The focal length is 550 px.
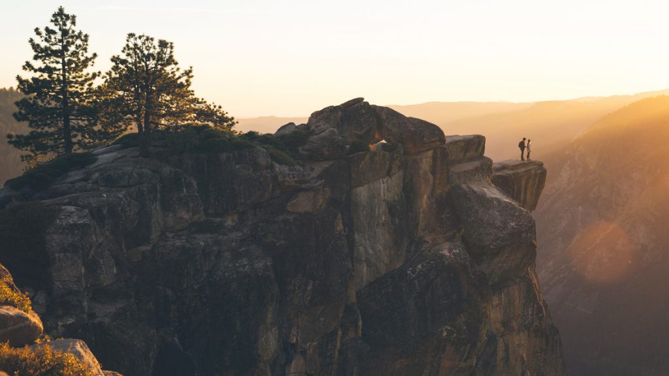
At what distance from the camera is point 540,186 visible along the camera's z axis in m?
64.5

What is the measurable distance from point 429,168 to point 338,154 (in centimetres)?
919

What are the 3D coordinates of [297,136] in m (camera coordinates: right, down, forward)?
(-3.46, -4.81, 51.69)

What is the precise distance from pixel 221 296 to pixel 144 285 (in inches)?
222

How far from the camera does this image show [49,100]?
53.0 m

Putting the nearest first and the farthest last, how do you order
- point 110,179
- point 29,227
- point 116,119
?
point 29,227 → point 110,179 → point 116,119

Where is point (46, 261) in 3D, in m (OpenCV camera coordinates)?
(-18.07, 4.61, 34.53)

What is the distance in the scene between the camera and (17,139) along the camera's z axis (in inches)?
2069

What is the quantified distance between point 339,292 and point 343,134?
15404 mm

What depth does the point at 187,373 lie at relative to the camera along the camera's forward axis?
39.5m

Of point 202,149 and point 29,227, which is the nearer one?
point 29,227

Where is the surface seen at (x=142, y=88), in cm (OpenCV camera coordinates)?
(-1696, -878, 4859)

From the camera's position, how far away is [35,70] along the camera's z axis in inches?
2014

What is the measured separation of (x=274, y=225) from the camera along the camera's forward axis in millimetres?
45531

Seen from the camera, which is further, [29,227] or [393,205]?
[393,205]

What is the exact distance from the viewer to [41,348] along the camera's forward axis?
2084 centimetres

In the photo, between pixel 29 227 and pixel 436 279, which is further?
pixel 436 279

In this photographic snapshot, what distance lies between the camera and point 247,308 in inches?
1644

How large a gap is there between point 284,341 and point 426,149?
22.3 m

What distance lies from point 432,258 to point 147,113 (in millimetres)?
28376

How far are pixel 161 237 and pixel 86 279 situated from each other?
714 centimetres

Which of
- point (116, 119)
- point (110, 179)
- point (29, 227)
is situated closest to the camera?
point (29, 227)

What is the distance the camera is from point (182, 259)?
41000 millimetres
